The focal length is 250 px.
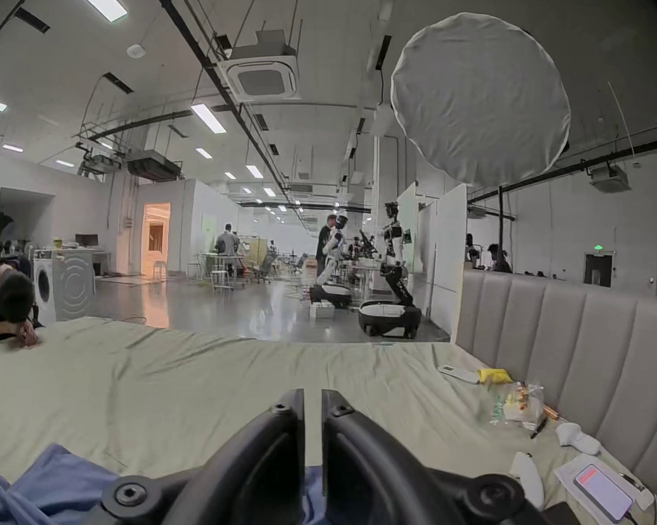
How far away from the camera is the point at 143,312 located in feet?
9.753

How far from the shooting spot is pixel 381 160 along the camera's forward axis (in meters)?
6.056

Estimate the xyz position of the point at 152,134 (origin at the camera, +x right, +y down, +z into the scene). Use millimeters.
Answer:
(-5033, -3886, 5575)

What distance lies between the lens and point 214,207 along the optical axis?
738.4 centimetres

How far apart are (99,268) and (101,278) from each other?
34.1 cm

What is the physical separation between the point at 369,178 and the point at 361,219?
1.265 metres

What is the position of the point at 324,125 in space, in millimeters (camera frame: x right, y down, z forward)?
(-78, -3928, 6569)

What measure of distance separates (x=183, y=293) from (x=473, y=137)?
17.470 ft

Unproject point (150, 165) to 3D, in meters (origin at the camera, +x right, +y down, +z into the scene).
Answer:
(-4.793, -2.779, 5.454)

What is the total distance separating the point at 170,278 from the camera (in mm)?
6097

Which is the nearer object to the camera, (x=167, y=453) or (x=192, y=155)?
(x=167, y=453)

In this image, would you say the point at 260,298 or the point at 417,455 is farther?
the point at 260,298

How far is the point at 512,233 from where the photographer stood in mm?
6815

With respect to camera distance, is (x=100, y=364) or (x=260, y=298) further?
(x=260, y=298)

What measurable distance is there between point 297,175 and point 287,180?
0.360 metres

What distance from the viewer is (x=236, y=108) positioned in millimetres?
4074

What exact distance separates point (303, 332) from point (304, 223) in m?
4.872

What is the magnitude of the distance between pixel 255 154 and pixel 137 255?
4.715m

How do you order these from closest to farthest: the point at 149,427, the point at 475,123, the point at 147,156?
the point at 149,427
the point at 475,123
the point at 147,156

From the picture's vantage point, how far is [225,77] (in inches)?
104.83

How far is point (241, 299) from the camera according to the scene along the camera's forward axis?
4497 mm

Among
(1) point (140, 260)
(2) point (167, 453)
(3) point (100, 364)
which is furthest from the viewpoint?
(1) point (140, 260)

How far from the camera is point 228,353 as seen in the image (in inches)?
31.92
